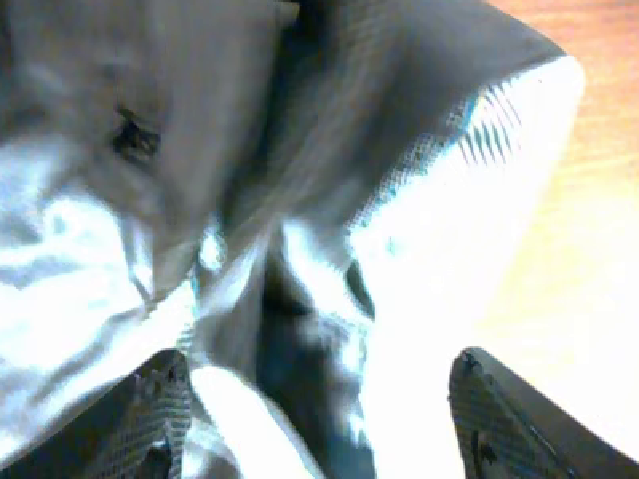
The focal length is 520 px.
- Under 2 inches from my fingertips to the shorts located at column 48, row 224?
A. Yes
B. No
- B
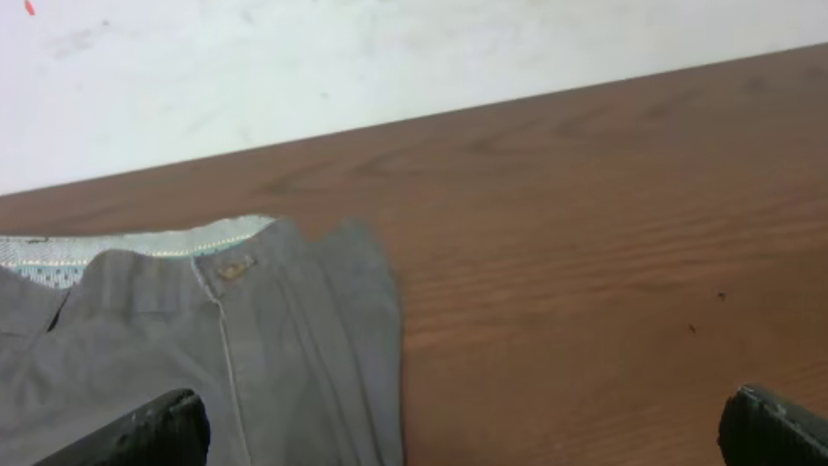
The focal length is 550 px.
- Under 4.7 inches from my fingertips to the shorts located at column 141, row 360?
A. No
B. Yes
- A
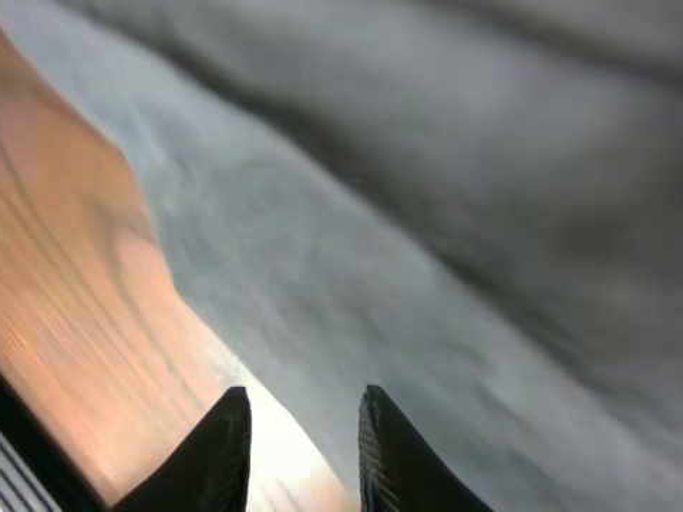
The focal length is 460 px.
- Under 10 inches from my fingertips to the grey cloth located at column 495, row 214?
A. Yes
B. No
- A
